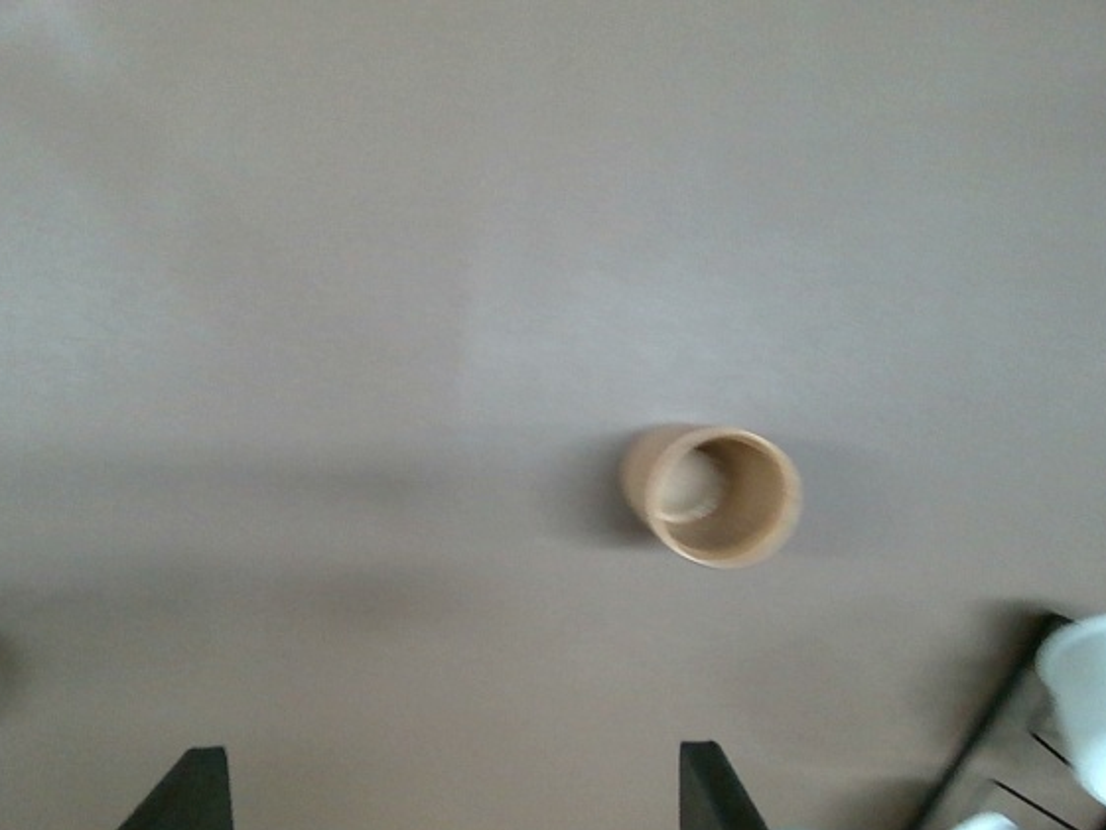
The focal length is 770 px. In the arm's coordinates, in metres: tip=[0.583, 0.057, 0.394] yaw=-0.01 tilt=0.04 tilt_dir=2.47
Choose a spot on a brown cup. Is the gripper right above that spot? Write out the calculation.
Brown cup: at (716, 491)
Spot straight below the gripper: (507, 509)
Offset right in the picture ≈ 0.147 m
Offset up in the picture ≈ 0.013 m
Picture right, in the arm's axes = (cos(yaw), sin(yaw)) = (cos(-0.01), sin(-0.01)) = (1.000, -0.010)
Picture up, in the arm's axes = (-sin(yaw), cos(yaw)) = (0.010, 1.000)
Move = offset right * picture right + offset up * picture up = 0.147 * (1.000, -0.010) + 0.013 * (0.010, 1.000) = (0.147, 0.012) m
Goal = tip + move = (0.583, 0.057) + (0.147, 0.012) = (0.730, 0.069) m
Length of the move = sqrt(0.147^2 + 0.012^2) = 0.147 m
Lined up (within 0.02 m)? 0.147 >= 0.02, so no
